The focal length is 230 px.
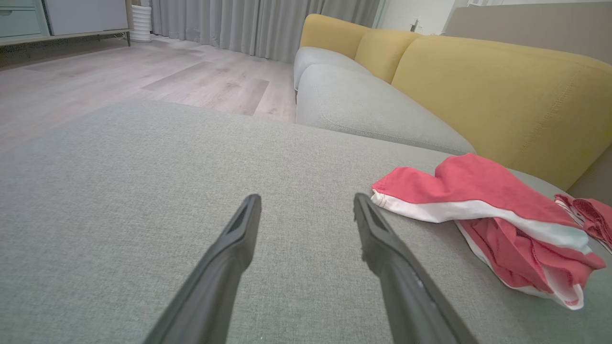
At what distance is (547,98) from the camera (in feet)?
2.003

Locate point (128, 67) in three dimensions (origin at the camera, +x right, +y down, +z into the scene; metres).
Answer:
(-1.370, -0.898, 1.755)

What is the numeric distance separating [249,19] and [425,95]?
9.981 feet

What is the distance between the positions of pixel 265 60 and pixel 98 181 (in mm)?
3516

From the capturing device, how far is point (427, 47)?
1.247 metres

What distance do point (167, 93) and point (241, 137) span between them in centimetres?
145.4

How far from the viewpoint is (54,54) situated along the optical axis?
165.3cm

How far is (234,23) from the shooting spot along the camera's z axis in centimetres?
319.4

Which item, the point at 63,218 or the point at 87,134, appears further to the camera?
the point at 87,134

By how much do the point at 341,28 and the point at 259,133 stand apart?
2662 mm

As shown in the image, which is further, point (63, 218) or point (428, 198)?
point (428, 198)

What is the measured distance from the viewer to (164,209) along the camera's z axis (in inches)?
8.67

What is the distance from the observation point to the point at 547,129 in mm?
621

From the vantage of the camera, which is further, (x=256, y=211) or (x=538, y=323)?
(x=538, y=323)

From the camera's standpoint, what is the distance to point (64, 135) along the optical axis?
29.5cm

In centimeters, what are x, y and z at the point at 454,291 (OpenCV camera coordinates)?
(14.2, 10.4, 21.5)

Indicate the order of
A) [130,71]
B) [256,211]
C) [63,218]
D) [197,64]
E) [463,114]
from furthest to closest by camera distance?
[197,64] → [130,71] → [463,114] → [63,218] → [256,211]

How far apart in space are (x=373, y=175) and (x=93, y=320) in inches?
12.74

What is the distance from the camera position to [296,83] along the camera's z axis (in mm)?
1823

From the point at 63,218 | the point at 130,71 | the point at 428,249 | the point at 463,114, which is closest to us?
the point at 63,218

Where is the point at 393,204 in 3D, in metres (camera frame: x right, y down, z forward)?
(0.106, 0.027, 0.280)

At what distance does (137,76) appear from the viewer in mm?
1628

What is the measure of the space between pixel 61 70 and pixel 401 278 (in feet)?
7.351
